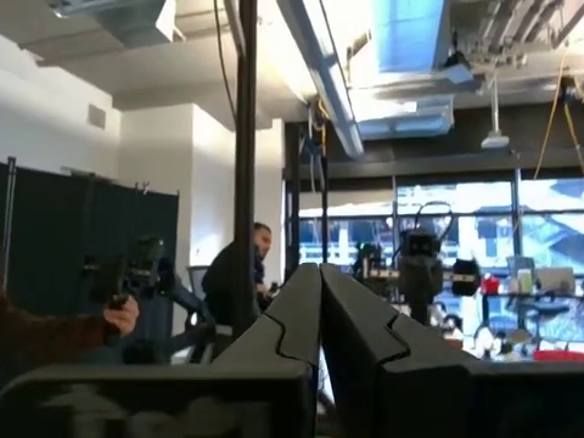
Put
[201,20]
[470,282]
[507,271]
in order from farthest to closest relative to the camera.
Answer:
[507,271]
[201,20]
[470,282]

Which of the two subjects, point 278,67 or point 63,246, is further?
point 278,67

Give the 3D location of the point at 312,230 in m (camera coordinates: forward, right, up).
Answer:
(4.750, 0.236, -0.137)

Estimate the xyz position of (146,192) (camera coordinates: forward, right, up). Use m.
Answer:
(3.530, -1.302, 0.234)

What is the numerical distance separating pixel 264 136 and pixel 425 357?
4.961 metres

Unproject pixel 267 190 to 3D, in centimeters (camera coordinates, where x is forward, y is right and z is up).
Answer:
(472.5, -29.9, 34.1)

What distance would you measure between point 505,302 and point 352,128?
235.3 cm

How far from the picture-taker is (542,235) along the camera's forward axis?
4.343m

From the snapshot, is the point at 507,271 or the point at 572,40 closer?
the point at 572,40

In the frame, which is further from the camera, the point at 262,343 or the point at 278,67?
the point at 278,67

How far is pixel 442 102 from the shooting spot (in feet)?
12.885

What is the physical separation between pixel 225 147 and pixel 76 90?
163.6 cm

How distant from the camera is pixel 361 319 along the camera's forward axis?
0.242ft

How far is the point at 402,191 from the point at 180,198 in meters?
2.571

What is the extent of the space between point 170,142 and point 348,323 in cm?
440.4

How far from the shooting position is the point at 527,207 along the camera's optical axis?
14.493ft

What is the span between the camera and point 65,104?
152.22 inches

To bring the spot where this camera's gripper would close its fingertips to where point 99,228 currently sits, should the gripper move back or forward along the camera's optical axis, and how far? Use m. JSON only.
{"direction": "forward", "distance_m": 2.944}

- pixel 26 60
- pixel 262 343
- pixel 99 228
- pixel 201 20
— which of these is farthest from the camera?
pixel 26 60

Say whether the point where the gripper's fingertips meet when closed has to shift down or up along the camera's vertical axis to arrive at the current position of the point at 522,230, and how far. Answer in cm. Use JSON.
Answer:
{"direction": "down", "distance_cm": 11.0}

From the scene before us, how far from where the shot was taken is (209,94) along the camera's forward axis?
4242 mm

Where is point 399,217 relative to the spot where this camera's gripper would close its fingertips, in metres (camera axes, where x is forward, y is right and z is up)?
(4.637, 1.272, 0.040)

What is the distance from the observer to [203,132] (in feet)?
14.117

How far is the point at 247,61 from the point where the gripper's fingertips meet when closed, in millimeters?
836

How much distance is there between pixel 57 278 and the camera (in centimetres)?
272.7

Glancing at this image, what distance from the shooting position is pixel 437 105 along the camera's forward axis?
394.9 cm

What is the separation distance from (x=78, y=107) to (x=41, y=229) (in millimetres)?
1877
